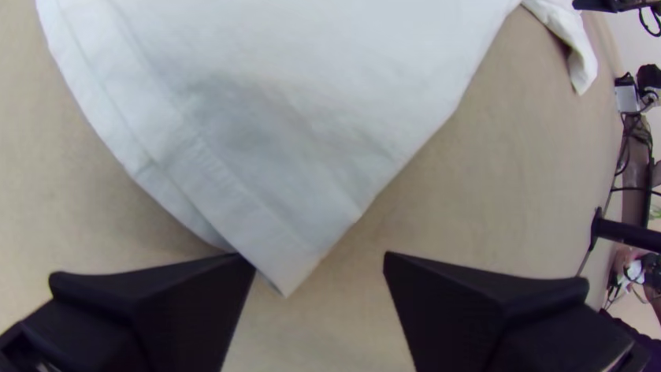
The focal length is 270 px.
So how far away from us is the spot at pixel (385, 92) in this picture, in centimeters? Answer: 12.1
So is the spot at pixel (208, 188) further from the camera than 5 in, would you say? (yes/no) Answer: no
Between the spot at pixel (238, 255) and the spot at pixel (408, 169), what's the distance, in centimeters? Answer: 9.0
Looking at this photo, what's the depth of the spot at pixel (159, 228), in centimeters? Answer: 10.1
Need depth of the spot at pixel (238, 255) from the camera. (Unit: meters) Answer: 0.098
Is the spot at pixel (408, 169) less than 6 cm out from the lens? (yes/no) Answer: no
